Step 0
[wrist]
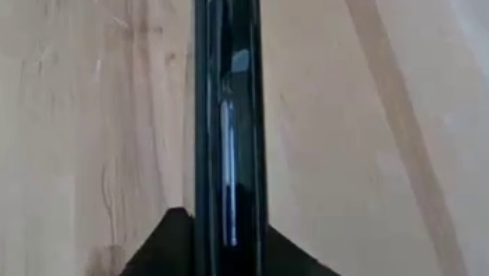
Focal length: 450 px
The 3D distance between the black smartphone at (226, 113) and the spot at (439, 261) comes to 0.128 m.
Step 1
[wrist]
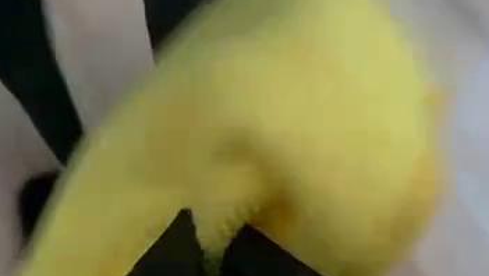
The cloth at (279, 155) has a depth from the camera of 0.092 m.
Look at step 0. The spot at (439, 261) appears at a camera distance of 0.174 m.
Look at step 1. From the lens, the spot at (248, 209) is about 0.091 m away.
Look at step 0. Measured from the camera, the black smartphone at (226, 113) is 0.079 m away.
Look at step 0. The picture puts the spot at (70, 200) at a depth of 0.179 m.
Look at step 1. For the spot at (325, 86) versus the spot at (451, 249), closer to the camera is the spot at (325, 86).
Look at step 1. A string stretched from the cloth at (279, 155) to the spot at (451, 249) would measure 0.122 m.
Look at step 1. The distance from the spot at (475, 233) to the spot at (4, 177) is 0.178 m.
